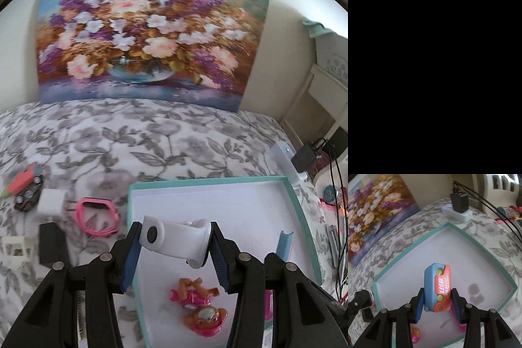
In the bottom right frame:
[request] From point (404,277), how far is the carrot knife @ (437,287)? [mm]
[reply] 124
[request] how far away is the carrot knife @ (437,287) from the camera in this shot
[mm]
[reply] 104
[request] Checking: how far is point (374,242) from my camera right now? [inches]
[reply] 14.5
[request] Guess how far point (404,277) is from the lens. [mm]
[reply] 197
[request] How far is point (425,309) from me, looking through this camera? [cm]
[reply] 9.8
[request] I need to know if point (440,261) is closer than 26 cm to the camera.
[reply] Yes
